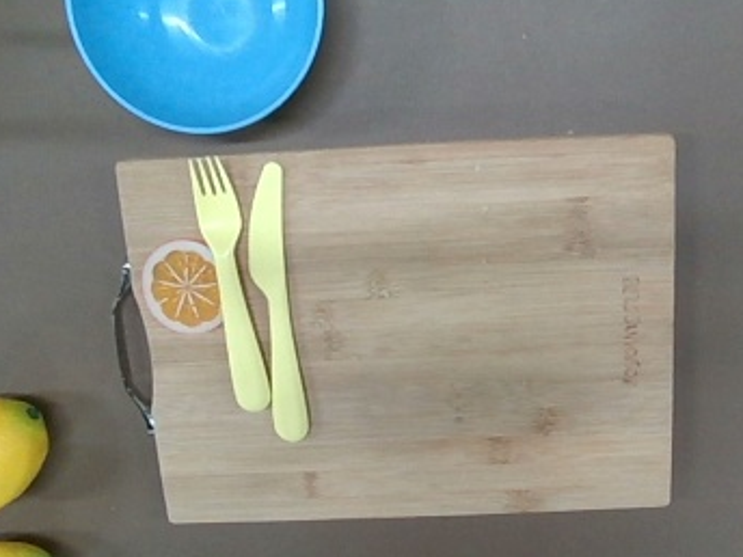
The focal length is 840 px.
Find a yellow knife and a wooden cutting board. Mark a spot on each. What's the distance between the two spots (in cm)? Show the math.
Yellow knife: at (268, 204), depth: about 49.5 cm
Wooden cutting board: at (484, 286), depth: about 50.7 cm
Gap across the image: about 13.7 cm
Depth gap = 50.7 - 49.5 = 1.2 cm
Distance = sqrt(gap across the image^2 + depth gap^2) = sqrt(13.7^2 + 1.2^2) = 13.8 cm
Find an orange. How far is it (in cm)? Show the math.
Position in the image: (178, 275)
Opposite edges: (172, 243), (186, 333)
Size in the image = sqrt((186 - 172)^2 + (333 - 243)^2) = 91 px
Physical size: about 5.6 cm
Distance from the camera = focal length * physical size / size in the image = 840 * 5.6 / 91 = 51.7 cm
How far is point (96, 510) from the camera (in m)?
0.561
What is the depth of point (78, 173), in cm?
50.8
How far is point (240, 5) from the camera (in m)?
0.472
